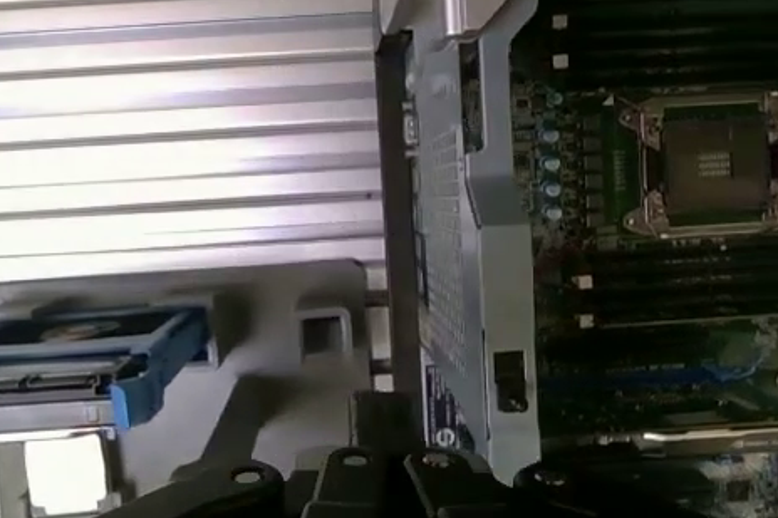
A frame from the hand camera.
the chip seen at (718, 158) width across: 0.057 m.
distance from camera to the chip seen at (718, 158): 0.356 m.
